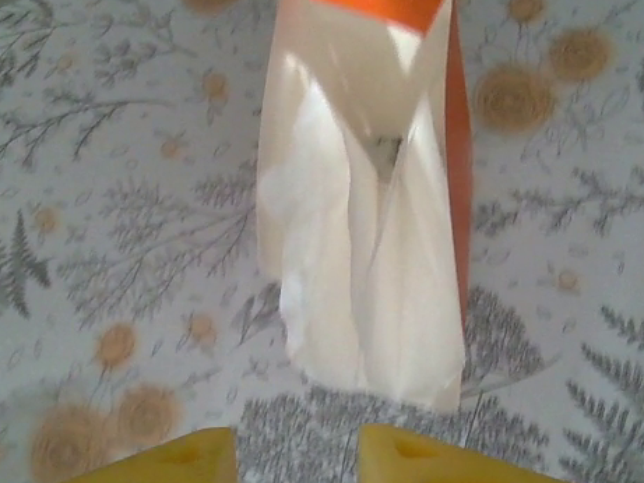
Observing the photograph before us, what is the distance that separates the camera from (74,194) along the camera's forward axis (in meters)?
0.291

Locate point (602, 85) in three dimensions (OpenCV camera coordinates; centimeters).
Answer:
(14.0, -7.8, 27.9)

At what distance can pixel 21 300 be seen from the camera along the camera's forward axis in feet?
0.917

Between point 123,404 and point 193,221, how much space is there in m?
0.098

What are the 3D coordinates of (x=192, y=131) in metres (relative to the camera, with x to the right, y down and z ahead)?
(-0.071, -0.060, 0.293)

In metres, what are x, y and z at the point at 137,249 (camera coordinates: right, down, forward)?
(-0.097, 0.004, 0.280)

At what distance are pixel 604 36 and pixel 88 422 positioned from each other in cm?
32.5

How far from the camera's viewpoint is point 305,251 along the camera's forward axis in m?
0.177

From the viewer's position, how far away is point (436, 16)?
147 millimetres

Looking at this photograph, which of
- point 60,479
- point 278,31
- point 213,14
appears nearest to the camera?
point 278,31

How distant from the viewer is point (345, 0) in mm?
158

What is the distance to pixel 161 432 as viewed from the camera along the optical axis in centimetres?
25.8

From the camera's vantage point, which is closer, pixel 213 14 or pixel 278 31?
pixel 278 31

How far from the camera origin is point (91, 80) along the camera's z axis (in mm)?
307

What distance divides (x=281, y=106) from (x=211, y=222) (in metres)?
0.129

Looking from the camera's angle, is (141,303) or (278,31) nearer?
(278,31)

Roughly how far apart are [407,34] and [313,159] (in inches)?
1.71

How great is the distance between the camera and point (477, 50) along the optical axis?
290 millimetres

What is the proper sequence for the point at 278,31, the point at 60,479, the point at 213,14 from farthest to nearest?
the point at 213,14 → the point at 60,479 → the point at 278,31

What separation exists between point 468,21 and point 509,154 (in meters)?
0.078

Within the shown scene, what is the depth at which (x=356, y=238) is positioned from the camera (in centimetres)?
16.7

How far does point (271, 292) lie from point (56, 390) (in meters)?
0.120

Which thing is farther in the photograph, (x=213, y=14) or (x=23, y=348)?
(x=213, y=14)
